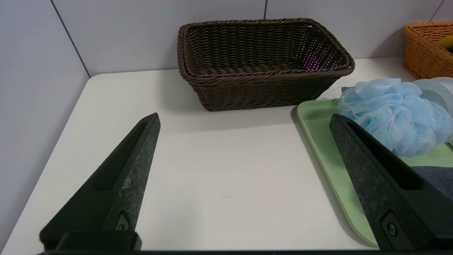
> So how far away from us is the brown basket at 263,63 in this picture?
The camera is 53.7 centimeters from the brown basket at 263,63.
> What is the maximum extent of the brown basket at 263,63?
Looks like 29.4 centimeters.
